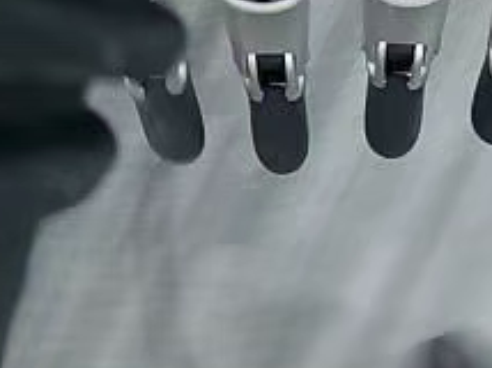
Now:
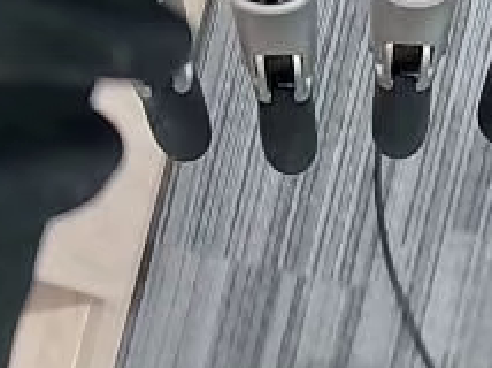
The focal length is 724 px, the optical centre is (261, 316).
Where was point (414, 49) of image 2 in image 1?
on the gripper
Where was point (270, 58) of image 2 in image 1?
on the gripper
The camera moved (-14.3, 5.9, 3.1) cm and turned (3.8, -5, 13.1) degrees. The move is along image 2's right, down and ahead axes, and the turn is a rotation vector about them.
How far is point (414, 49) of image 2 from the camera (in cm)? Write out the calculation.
Match in image 1: it moves with the camera, so can't triangulate
Estimated depth ≈ 15.6 cm
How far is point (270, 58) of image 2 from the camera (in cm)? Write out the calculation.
Match in image 1: it moves with the camera, so can't triangulate
Estimated depth ≈ 15.8 cm
